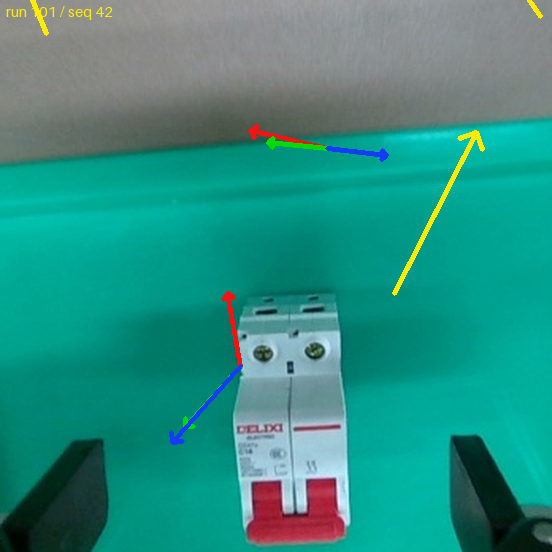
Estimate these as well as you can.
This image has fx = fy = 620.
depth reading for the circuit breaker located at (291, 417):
19 cm.
